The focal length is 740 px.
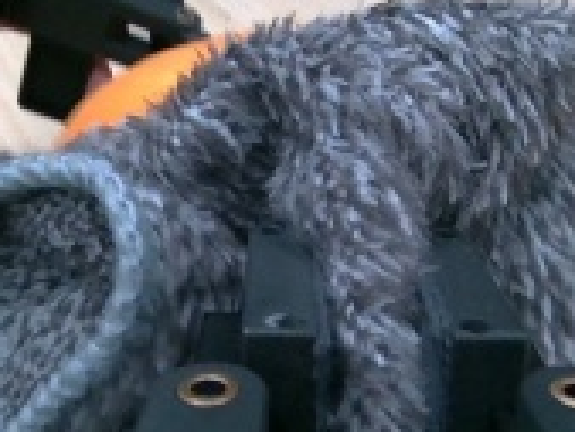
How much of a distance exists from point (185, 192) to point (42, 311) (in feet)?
0.08

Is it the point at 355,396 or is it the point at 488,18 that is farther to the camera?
the point at 488,18

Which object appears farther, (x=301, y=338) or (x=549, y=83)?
(x=549, y=83)

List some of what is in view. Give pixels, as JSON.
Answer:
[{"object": "orange ball", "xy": [137, 79]}]

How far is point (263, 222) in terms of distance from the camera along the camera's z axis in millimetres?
91

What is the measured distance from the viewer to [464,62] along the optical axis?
95 mm

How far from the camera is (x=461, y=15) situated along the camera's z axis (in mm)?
99

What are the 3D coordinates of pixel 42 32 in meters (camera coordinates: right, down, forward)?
(-0.065, -0.049, 0.195)

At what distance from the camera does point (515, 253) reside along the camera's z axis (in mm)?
97

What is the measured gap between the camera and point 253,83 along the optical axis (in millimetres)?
93

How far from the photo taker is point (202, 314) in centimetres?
8.8

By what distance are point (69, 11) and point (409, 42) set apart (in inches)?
4.86

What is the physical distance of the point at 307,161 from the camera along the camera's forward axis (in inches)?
3.42

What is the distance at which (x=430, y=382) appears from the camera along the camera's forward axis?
0.08 m

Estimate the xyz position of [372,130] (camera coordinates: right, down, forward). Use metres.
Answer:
(0.010, -0.010, 0.089)

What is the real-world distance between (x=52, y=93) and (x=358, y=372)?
0.18 metres
